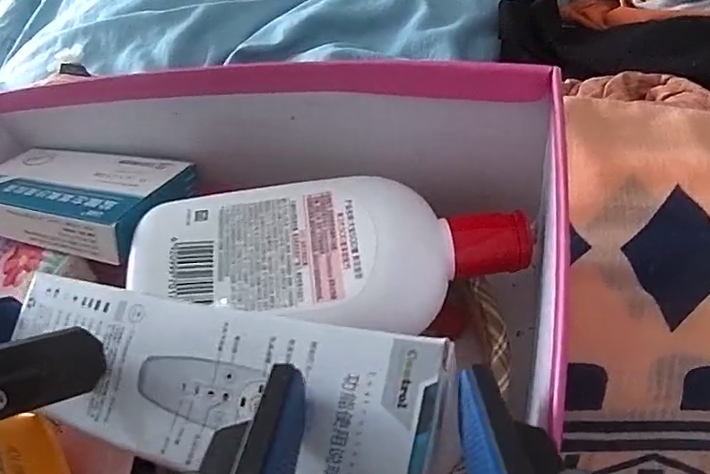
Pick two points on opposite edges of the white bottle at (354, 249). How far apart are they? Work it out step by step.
Real size ≈ 14.0 cm
Edge pixels: (141, 220), (504, 271)
Apparent size = √((504 - 141)² + (271 - 220)²) = 367 px
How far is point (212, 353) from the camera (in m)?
0.138
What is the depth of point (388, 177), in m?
0.219
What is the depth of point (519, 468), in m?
0.083
